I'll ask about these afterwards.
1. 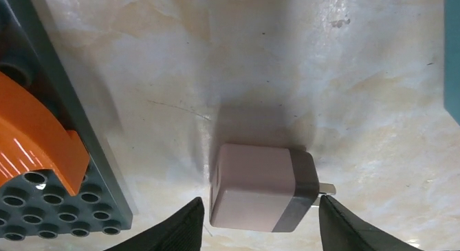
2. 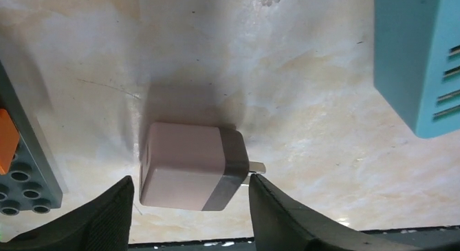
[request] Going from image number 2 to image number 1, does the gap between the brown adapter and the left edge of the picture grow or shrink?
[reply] grow
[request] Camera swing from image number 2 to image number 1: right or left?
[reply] left
